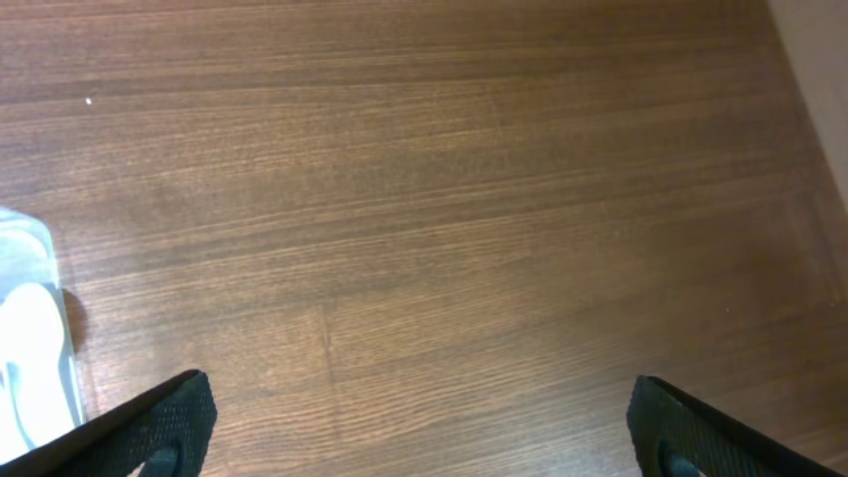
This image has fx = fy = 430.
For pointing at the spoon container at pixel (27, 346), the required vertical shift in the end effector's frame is down.
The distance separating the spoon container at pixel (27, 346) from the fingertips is 300 millimetres.
